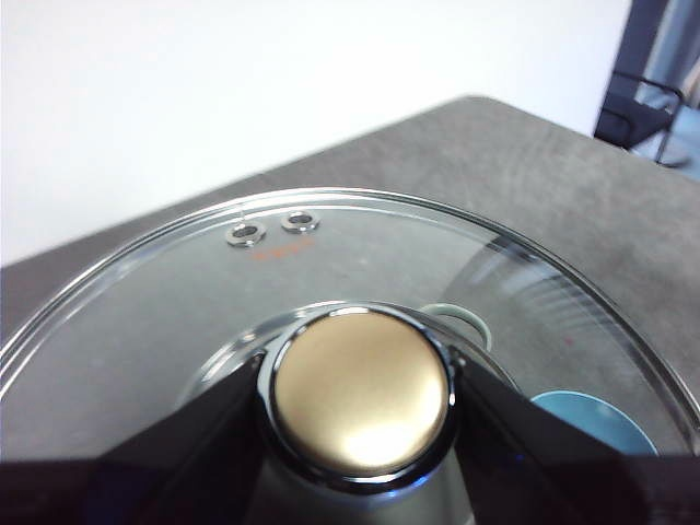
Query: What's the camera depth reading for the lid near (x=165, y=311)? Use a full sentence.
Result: The depth of the lid near (x=165, y=311) is 21.6 cm.
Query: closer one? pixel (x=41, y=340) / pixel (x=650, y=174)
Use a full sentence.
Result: Between pixel (x=41, y=340) and pixel (x=650, y=174), the lens is nearest to pixel (x=41, y=340).
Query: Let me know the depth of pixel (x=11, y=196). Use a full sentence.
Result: The camera sees pixel (x=11, y=196) at a depth of 60.7 cm.
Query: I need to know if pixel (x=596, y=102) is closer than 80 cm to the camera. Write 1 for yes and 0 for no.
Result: 0
